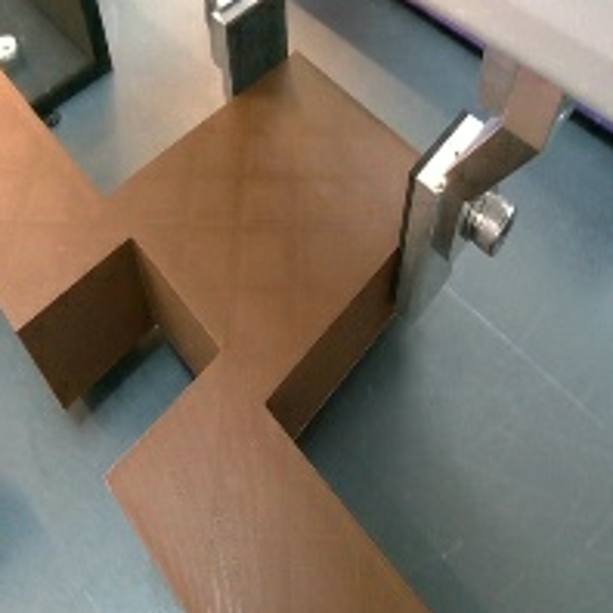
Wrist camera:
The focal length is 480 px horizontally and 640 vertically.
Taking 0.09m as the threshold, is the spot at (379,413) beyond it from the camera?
Yes

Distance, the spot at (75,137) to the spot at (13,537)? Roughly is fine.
~0.11m

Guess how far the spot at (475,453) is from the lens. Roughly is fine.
~0.14m

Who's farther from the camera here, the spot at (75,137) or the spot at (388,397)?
The spot at (75,137)

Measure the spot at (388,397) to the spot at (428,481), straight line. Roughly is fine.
~0.02m

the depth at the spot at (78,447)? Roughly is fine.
~0.13m

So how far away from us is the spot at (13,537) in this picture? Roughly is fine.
~0.12m

